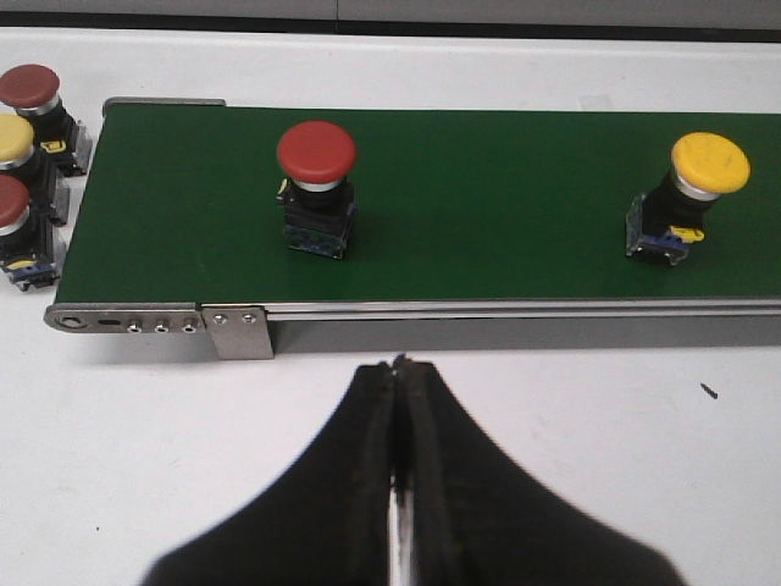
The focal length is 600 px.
Side to side, the width of the red button near [315, 151] is about 3.8 cm.
The distance between the camera and the yellow button near [712, 164] comes out to 31.1 cm.
When the green conveyor belt near [483, 204] and the red button near [315, 151] are compared by camera distance, the farther is the green conveyor belt.
The actual distance between the yellow button near [712, 164] and the green conveyor belt near [483, 204] is close to 12.5 cm.
